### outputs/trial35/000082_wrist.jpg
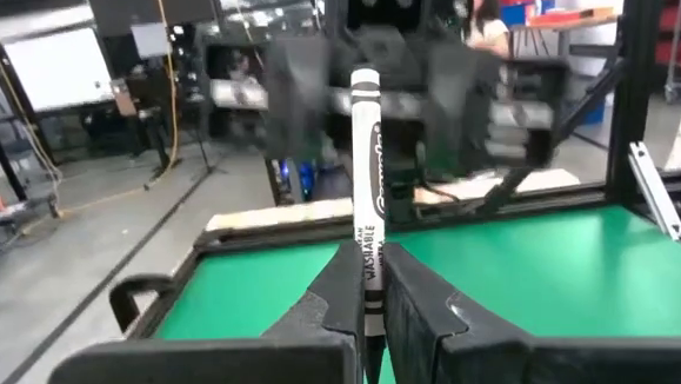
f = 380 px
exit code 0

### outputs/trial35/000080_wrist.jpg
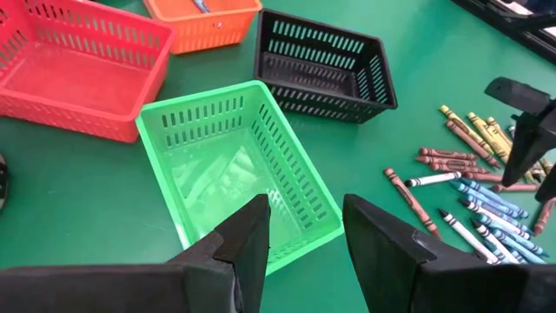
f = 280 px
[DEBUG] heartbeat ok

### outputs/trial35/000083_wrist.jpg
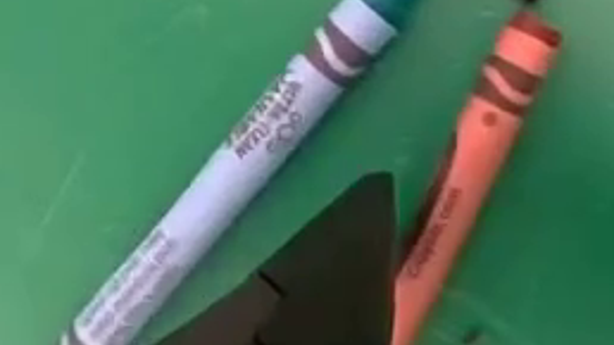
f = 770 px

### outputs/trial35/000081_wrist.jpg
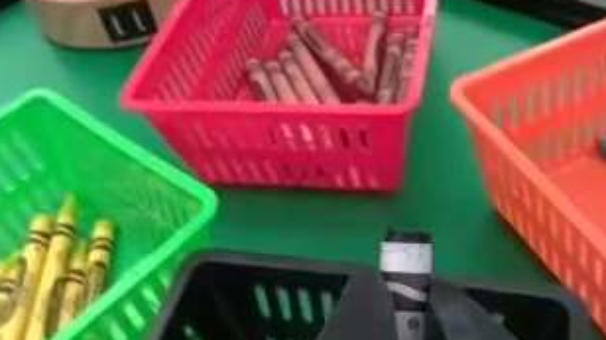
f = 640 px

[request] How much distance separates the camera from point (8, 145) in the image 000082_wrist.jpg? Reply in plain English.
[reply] It's about 336.9 centimeters away.
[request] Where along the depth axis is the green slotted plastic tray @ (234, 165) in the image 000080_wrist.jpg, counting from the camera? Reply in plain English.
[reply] The green slotted plastic tray @ (234, 165) in the image 000080_wrist.jpg sits about 27.3 centimeters away.
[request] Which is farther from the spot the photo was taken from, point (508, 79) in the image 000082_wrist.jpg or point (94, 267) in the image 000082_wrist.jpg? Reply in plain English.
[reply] Point (94, 267) in the image 000082_wrist.jpg sits farther back.
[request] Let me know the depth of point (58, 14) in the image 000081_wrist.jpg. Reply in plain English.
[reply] Its depth is about 37.3 centimeters.
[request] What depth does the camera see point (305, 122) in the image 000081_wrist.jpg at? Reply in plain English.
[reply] I'd say 23.1 centimeters.
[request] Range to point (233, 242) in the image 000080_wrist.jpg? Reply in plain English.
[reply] I'd say 6.8 centimeters.
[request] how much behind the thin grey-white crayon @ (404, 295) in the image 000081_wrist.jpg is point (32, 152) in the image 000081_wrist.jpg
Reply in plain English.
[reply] Point (32, 152) in the image 000081_wrist.jpg sits 16.8 centimeters further back.
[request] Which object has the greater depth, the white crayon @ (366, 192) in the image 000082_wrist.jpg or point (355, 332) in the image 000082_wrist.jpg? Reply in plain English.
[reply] The more distant is the white crayon @ (366, 192) in the image 000082_wrist.jpg.
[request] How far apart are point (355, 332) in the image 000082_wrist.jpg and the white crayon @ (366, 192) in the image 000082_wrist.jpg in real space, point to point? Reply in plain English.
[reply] Estimated: 5.9 centimeters.
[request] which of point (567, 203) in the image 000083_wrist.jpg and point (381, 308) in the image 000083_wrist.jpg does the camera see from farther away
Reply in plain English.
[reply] Point (567, 203) in the image 000083_wrist.jpg is further.
